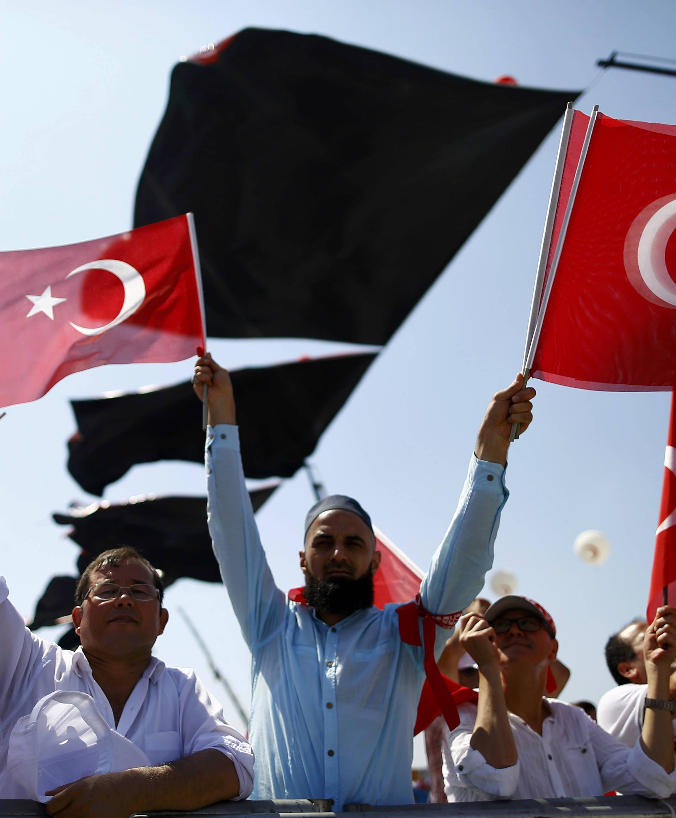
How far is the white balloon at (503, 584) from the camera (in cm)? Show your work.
Edges: (489, 583), (517, 583)
Actual span ≈ 26.6 cm
Span in pixels = 517 − 489 = 28 px
Focal length ≈ 830 px
Depth = focal length × actual span / span in pixels = 830 × 26.6 / 28 = 788.5 cm
